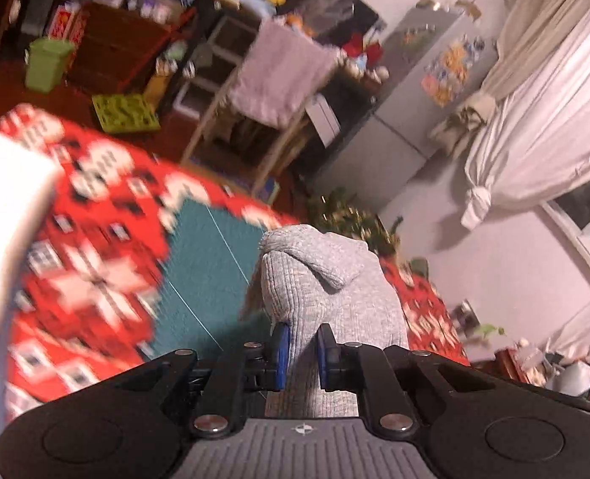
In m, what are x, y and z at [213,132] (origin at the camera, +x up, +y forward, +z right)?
(0.621, 1.708, -0.473)

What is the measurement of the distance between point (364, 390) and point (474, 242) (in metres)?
1.668

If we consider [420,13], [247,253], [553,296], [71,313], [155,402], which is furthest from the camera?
[420,13]

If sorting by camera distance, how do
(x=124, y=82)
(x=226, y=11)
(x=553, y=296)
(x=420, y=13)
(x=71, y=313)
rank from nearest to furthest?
(x=71, y=313)
(x=553, y=296)
(x=226, y=11)
(x=124, y=82)
(x=420, y=13)

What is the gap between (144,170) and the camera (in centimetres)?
41.8

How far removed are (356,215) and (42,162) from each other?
1.702 meters

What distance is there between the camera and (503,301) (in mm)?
1210

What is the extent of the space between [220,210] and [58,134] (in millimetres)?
289

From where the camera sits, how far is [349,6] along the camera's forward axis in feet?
4.615

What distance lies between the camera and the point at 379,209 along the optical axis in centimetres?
205.8

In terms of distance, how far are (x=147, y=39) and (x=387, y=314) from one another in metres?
1.736

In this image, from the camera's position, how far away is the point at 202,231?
15.97 inches

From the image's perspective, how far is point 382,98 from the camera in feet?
5.058

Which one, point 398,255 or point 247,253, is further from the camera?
point 398,255

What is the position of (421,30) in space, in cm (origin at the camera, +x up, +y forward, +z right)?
(125.2, 144.6, 73.3)

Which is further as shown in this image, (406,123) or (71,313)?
(406,123)

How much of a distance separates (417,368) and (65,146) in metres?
0.478

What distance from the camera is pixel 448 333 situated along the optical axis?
0.622 meters

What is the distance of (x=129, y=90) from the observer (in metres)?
1.407

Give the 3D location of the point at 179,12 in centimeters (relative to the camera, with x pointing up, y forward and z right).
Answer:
(118.2, 123.0, -60.3)

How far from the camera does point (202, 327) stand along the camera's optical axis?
0.999ft

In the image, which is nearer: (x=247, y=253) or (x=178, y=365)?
(x=178, y=365)

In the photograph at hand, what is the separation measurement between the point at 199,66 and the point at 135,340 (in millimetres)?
1745
